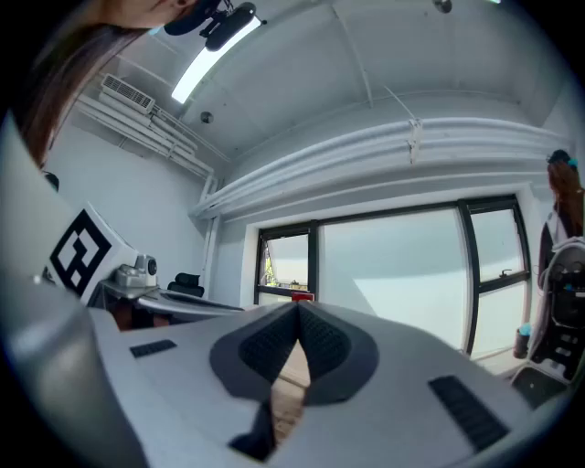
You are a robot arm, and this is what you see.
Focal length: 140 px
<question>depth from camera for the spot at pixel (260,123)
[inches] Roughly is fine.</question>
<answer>~71 inches</answer>
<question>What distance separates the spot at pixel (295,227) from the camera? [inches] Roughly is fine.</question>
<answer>~71 inches</answer>
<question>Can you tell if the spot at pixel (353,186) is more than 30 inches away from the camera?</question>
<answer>Yes</answer>
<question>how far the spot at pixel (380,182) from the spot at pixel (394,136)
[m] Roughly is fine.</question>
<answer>~0.48 meters</answer>
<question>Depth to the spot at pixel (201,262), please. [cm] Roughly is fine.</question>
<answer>~205 centimeters</answer>
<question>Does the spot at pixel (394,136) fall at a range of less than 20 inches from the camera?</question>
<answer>No</answer>
